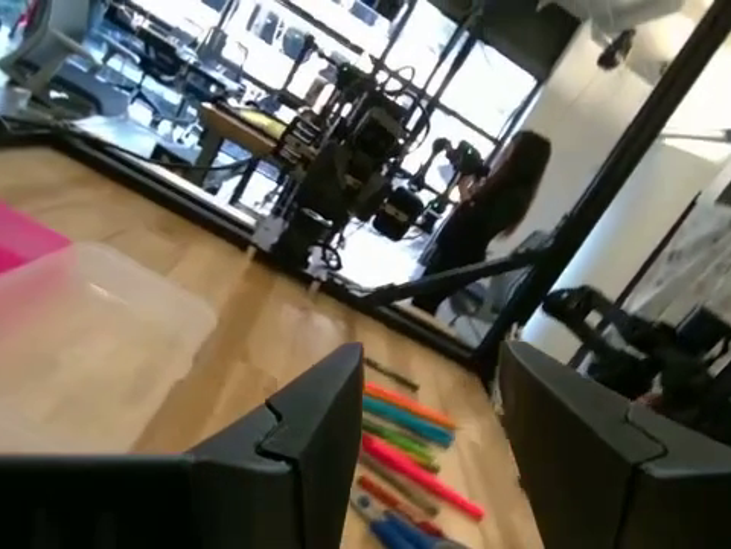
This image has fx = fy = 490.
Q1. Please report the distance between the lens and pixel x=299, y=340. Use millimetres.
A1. Approximately 577 mm.

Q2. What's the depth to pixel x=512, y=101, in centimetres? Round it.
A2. The depth is 446 cm.

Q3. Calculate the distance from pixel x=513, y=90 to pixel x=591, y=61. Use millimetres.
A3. Somewhere around 735 mm.

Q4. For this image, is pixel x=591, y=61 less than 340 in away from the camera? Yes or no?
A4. Yes.

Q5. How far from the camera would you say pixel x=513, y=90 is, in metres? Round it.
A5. About 4.45 m from the camera.

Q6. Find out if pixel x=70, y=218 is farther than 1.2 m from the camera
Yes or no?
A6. No.

